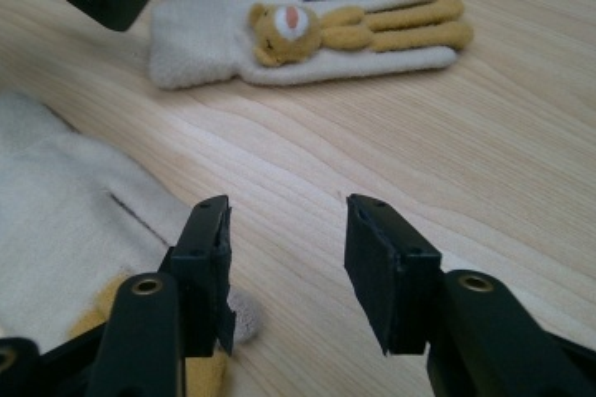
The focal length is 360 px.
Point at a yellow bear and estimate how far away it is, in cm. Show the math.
Position in the image: (290, 30)
Endpoints: (256, 34), (471, 31)
Apparent size = sqrt((471 - 256)**2 + (34 - 31)**2) = 215 px
Physical size ~ 13.2 cm
Depth = focal length * physical size / apparent size = 360 * 13.2 / 215 = 22.1 cm
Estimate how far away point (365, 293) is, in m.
0.089
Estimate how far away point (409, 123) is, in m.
0.205
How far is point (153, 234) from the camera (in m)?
0.165
